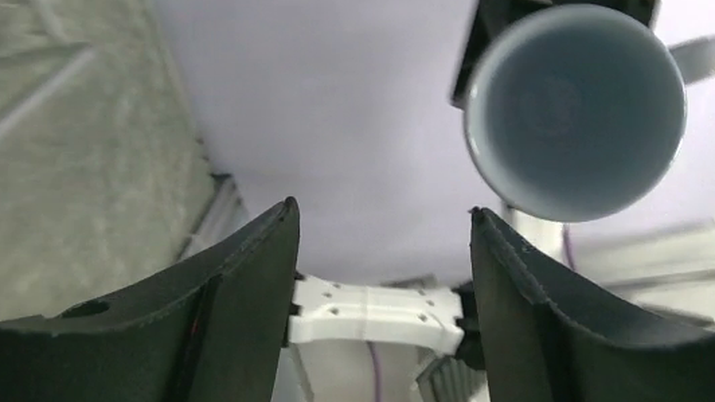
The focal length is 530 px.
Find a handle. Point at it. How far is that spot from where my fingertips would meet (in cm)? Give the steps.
Where the fingertips would meet: at (384, 215), depth ≈ 14.9 cm
Handle: at (700, 58), depth ≈ 20.4 cm
Forward = object depth - fingertip depth = 20.4 - 14.9 = 5.5 cm
Right of the fingertips ≈ 12.2 cm
Down from the fingertips ≈ -5.5 cm
Total distance = √(forward² + right² + down²) = √(5.5² + 12.2² + (-5.5)²) = 14.5 cm
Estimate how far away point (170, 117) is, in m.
0.689
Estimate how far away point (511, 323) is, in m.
0.093
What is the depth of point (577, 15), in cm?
19.6
